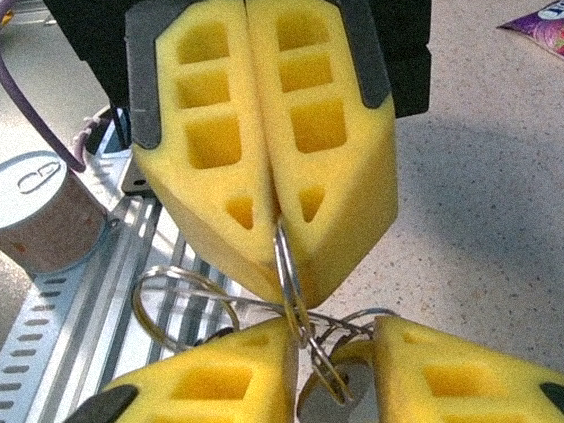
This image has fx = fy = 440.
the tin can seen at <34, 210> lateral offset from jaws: Left 20.4 centimeters
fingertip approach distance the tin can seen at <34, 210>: 18.8 centimeters
